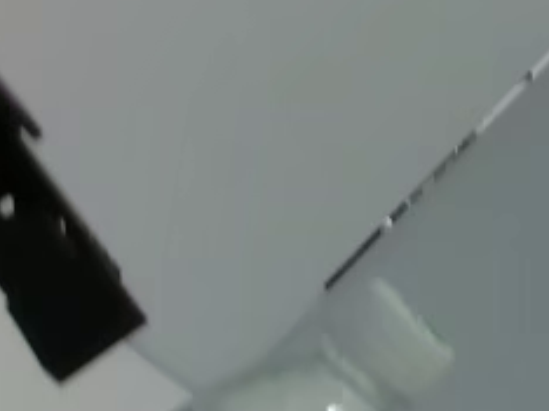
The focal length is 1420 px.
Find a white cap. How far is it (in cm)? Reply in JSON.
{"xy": [378, 332], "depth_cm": 36.7}
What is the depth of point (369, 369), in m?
0.368
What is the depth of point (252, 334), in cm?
90.0
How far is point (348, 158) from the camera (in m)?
0.875
